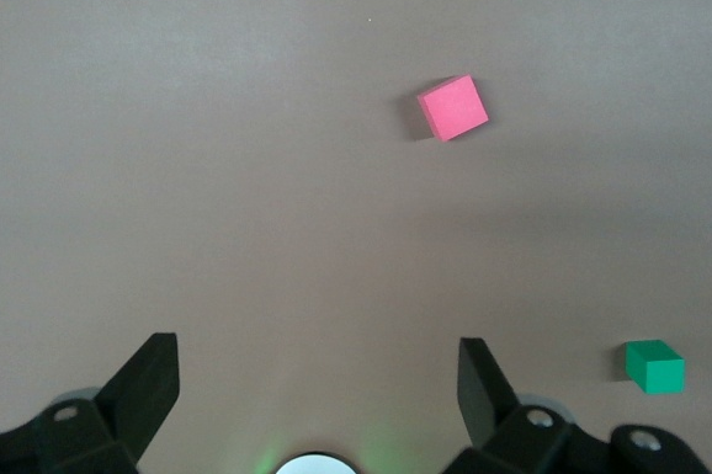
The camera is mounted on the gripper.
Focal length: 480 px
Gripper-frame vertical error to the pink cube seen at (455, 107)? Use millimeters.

116 millimeters up

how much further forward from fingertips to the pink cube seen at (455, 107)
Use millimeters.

around 407 millimeters

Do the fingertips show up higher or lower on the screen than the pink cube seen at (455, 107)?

lower

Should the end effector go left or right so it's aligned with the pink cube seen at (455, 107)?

right

